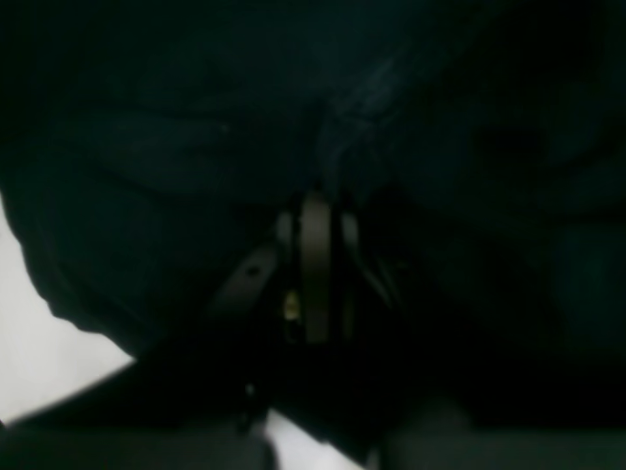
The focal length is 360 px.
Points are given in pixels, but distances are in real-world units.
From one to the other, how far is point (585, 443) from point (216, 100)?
6.65 inches

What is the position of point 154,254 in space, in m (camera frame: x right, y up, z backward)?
(-0.076, -0.009, -0.175)

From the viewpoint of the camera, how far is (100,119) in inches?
7.29

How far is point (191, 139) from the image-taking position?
16.7cm

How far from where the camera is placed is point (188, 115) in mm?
168

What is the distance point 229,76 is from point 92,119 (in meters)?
0.080

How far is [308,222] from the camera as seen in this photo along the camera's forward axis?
0.100 m

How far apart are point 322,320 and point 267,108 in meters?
0.100

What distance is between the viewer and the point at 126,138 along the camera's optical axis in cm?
17.9

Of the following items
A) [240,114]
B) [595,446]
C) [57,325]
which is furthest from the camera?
[57,325]

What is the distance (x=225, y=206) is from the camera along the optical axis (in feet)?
0.541

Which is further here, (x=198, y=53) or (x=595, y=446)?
(x=198, y=53)

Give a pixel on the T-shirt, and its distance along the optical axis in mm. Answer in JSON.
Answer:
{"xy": [172, 164], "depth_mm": 171}

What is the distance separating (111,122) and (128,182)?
32mm

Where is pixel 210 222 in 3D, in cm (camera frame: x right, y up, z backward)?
(-4.7, 0.6, -16.7)

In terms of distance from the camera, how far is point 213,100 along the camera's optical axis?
165 millimetres

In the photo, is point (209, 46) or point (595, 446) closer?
point (595, 446)

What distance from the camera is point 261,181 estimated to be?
0.160 meters
